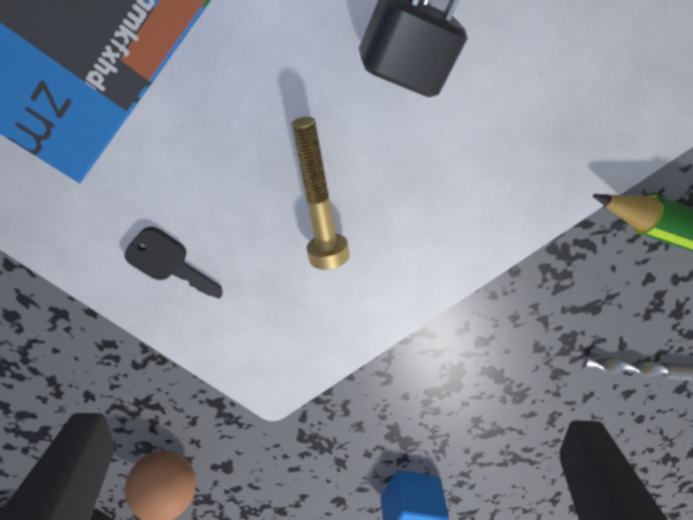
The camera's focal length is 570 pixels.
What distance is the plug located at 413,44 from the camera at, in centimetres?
19.1 centimetres
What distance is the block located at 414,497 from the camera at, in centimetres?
35.7 centimetres
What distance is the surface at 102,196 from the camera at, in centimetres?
24.9 centimetres
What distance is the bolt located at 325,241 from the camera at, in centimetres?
25.1 centimetres
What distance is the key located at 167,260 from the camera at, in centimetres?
26.5 centimetres
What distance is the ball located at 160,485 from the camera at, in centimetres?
31.9 centimetres
